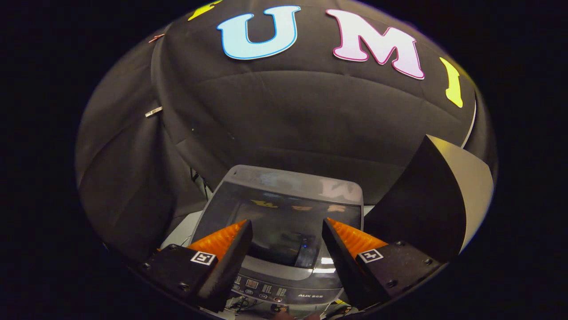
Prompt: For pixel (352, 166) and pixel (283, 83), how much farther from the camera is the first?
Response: about 16.6 cm

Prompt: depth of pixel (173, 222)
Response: about 92.9 cm

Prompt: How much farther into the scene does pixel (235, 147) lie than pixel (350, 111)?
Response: about 22.2 cm

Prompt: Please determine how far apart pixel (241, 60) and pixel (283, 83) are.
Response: about 18.9 cm

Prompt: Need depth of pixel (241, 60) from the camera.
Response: about 35.0 cm

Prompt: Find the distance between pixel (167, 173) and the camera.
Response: about 73.1 cm

